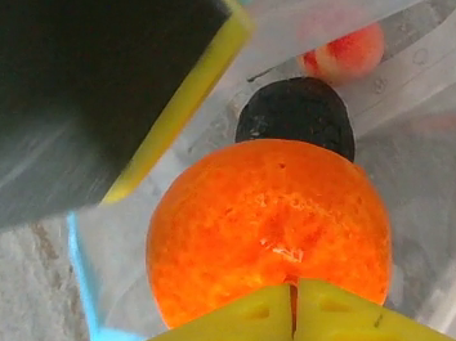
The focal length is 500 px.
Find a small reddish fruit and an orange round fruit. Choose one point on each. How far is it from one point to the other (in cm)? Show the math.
Small reddish fruit: at (344, 49), depth ≈ 25.1 cm
Orange round fruit: at (271, 227), depth ≈ 11.2 cm
Difference in the image plane ≈ 6.7 cm
Depth difference = 25.1 - 11.2 = 13.9 cm
Straight-line distance = √(difference in the image plane² + depth difference²) = √(6.7² + 13.9²) = 15.4 cm
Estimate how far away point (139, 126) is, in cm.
6.8
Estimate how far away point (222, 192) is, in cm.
11.4
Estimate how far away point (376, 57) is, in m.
0.266
